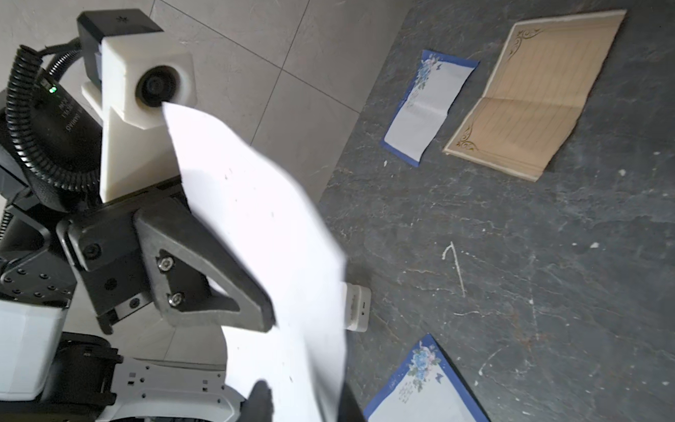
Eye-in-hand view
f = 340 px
which one closer to camera, pixel (658, 314) or pixel (505, 237)?
Answer:
pixel (658, 314)
depth check: pixel (154, 298) vs pixel (378, 132), which is farther
Answer:
pixel (378, 132)
Report the point-to-point distance between pixel (456, 255) and pixel (505, 237). A rough figure will do.
Answer:
roughly 66 mm
What's the distance from my viewpoint to pixel (521, 57)? A rough figure will do.
Answer:
roughly 462 mm
Now find how far pixel (521, 57) is from pixel (658, 314). A rough figure will do.
Answer:
roughly 305 mm
How far are pixel (378, 132) and pixel (16, 406) from each other? A rough figure will do.
Answer:
roughly 621 mm
